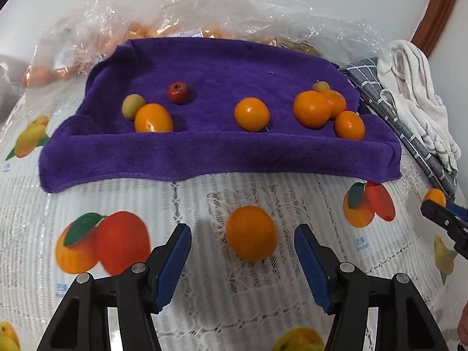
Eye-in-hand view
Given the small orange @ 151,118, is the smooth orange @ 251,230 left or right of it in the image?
right

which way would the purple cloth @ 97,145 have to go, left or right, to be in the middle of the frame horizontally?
right

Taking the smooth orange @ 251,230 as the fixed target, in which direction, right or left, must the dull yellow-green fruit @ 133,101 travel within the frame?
right

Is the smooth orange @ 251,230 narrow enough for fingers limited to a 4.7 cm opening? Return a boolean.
True

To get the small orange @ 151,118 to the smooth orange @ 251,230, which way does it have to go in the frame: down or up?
down

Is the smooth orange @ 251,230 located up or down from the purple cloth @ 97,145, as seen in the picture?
down

